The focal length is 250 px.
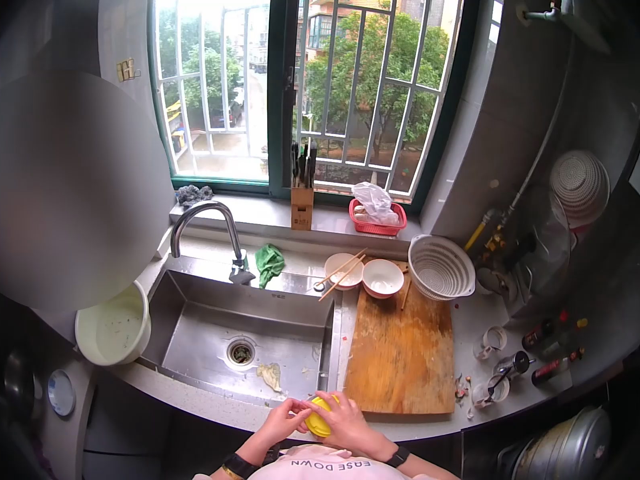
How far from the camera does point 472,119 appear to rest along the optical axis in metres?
0.52

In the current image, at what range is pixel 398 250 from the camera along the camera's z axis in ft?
2.71

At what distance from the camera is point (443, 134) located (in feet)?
2.21

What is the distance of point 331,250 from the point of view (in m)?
0.88

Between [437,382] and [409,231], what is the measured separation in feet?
1.82

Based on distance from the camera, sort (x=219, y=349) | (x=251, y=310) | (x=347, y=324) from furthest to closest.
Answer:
(x=251, y=310) > (x=219, y=349) > (x=347, y=324)

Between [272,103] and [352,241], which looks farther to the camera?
[352,241]

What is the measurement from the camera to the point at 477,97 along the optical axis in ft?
1.58

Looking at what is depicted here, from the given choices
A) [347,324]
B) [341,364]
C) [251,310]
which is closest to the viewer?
[341,364]

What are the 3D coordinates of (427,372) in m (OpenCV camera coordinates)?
(0.295, 0.369, 0.562)

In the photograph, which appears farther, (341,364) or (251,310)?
(251,310)

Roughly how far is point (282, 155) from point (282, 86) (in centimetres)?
24.9

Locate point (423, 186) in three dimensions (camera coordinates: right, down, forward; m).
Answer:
(0.376, -0.193, 0.819)

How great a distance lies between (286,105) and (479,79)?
0.59 meters

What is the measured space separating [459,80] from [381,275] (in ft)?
2.17

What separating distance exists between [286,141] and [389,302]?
631mm

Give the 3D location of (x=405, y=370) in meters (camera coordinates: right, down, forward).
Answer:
(0.231, 0.356, 0.569)

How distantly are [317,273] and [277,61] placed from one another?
688 millimetres

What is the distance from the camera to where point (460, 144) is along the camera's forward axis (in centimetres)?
60.5

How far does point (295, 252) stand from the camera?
2.947 ft

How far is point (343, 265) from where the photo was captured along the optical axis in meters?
0.79

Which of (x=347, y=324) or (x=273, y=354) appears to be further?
(x=273, y=354)

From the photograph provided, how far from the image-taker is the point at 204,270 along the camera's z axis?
77.8 centimetres
